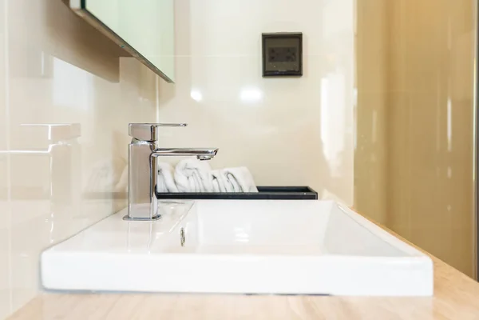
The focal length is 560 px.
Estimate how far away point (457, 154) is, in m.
1.21
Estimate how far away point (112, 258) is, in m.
0.69
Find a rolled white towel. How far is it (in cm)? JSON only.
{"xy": [233, 180], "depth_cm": 111.4}
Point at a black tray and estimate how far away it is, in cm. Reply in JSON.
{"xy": [251, 196], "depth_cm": 106.4}
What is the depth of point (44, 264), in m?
0.69
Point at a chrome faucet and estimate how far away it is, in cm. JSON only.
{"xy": [149, 168], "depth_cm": 89.7}
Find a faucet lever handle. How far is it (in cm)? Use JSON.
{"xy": [148, 130], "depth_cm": 89.4}
